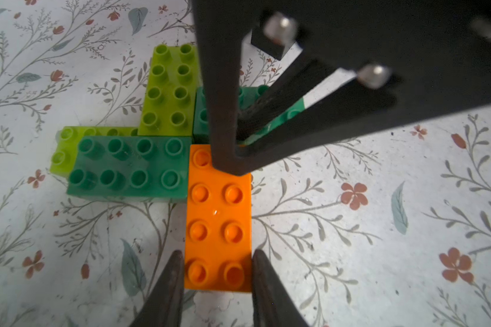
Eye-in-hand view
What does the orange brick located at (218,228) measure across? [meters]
0.028 m, roughly.

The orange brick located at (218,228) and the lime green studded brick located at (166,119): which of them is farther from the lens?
the lime green studded brick

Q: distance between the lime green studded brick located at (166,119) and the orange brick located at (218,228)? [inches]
roughly 2.4 in

